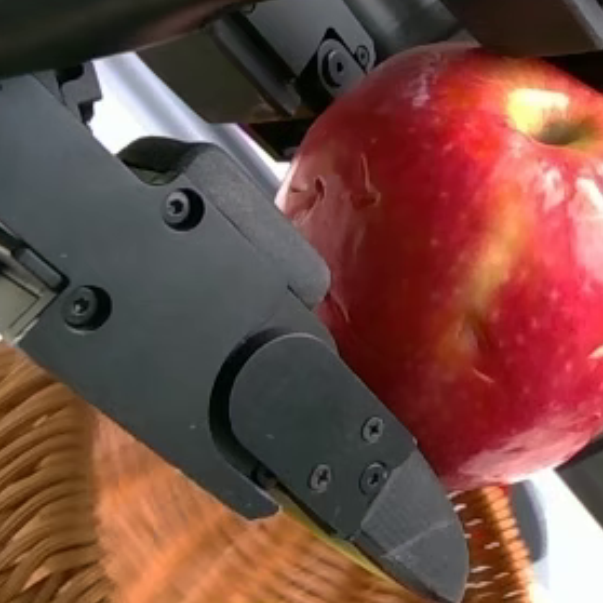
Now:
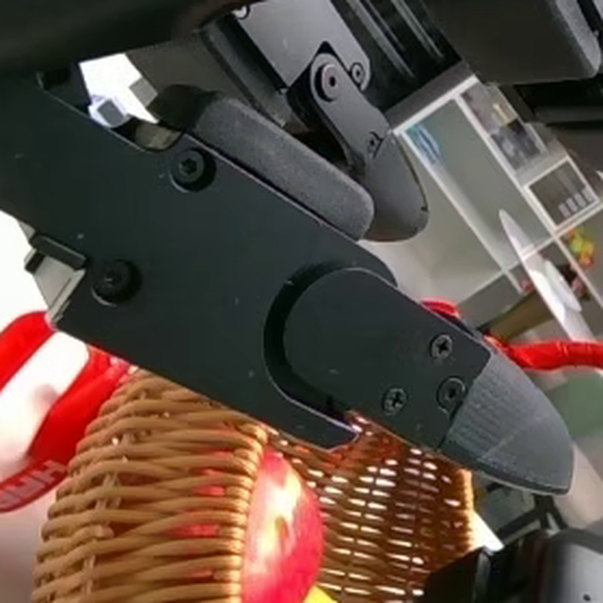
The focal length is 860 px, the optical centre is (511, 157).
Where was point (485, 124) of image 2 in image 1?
hidden
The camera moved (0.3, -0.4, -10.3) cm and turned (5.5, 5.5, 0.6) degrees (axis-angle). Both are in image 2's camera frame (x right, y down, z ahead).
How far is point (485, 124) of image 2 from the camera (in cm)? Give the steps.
Same point in image 1: hidden, so can't triangulate
Estimated depth ~ 353.6 cm
